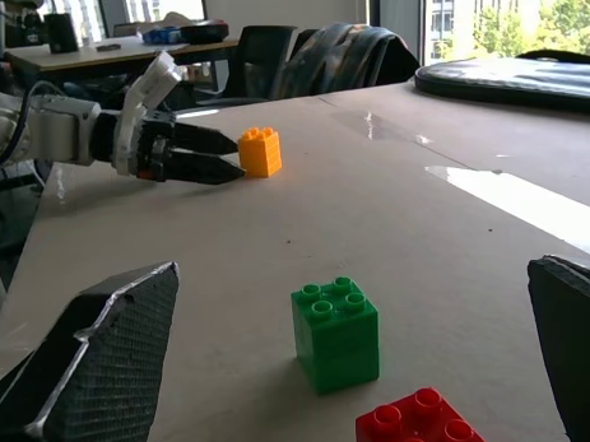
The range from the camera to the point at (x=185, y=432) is 221 mm.
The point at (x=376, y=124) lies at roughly 662 mm from the camera.
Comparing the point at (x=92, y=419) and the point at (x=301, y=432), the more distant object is the point at (x=301, y=432).
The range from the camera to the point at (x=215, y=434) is 219 mm.
